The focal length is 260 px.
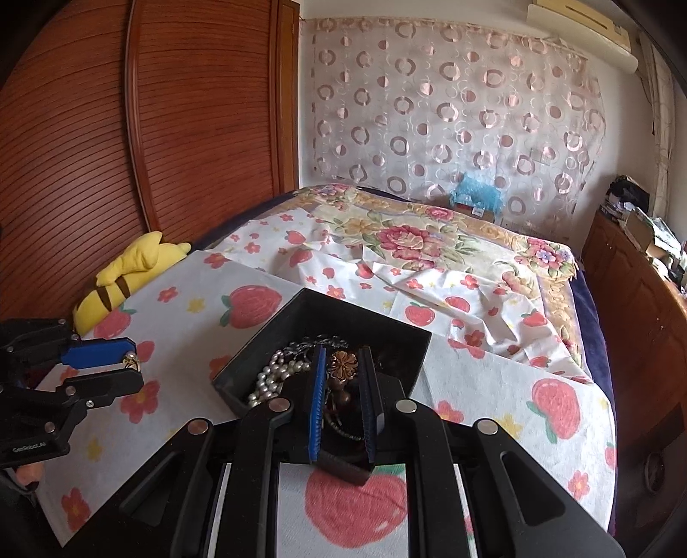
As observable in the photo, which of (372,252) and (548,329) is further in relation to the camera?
(372,252)

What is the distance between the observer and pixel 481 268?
2.902 feet

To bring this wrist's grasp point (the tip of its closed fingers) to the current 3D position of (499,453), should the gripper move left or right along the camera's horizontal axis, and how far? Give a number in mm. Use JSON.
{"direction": "right", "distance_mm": 43}

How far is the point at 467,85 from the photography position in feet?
4.082

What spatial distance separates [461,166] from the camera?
163.7 centimetres

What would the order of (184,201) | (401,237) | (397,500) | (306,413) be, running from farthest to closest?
(401,237) > (184,201) > (397,500) > (306,413)

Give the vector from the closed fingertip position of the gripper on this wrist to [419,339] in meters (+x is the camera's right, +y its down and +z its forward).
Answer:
(0.063, 0.005, 0.082)

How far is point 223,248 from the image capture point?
2.465ft

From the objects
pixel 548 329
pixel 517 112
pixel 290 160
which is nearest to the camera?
pixel 548 329

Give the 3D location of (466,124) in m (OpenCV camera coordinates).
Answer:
(0.860, -1.147, 1.429)

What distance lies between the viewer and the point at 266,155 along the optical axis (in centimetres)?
112.9

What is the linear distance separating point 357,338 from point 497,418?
6.29 inches

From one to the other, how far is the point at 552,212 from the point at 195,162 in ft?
7.077

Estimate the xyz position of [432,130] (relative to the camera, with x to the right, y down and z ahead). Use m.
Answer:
(0.644, -1.130, 1.564)

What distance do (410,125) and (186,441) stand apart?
2049mm

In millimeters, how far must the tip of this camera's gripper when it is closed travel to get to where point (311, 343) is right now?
129

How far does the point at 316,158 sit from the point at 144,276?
192.5cm

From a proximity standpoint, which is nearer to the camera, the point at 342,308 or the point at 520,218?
the point at 342,308

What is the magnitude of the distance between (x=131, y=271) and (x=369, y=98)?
1.909m

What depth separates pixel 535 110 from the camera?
1.098 m

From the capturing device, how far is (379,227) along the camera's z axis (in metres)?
1.112

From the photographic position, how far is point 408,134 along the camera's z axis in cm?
165.0

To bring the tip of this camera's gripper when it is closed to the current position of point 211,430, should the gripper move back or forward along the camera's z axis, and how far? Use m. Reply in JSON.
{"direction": "back", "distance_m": 0.064}

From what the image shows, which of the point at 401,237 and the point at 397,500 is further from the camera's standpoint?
the point at 401,237

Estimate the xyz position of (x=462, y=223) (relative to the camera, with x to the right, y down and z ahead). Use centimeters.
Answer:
(56.5, -30.8, 113.2)

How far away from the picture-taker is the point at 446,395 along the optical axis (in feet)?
0.727

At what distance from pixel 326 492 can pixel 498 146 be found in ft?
6.656
